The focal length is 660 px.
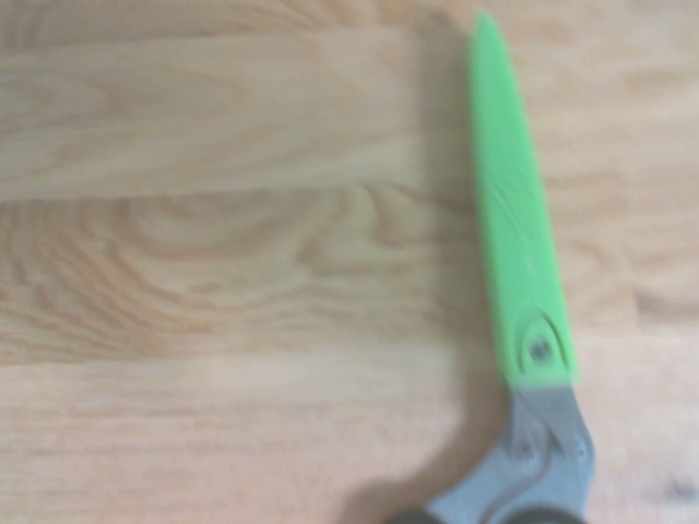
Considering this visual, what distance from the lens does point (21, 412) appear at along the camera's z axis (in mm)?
204

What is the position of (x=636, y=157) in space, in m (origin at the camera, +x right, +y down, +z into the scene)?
(0.092, -0.032, 0.216)

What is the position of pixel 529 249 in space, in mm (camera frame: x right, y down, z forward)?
(51, -2, 191)

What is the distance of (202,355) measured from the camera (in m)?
0.21

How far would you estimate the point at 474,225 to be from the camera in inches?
8.37

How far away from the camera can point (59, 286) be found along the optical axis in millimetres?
208

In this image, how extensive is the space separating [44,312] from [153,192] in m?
0.05

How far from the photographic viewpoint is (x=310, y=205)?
21.2 centimetres

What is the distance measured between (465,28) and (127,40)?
11.1 cm

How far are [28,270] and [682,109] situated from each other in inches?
8.47

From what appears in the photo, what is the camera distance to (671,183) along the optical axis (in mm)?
216

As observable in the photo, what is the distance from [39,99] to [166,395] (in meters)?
0.10

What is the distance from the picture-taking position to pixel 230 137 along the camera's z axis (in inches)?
8.43

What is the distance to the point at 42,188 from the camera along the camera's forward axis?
21.1cm

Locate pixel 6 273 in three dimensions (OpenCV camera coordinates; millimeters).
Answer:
(-107, 5, 208)

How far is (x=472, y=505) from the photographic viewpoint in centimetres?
19.6

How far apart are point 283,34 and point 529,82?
0.08m

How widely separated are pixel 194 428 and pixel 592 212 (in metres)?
0.14
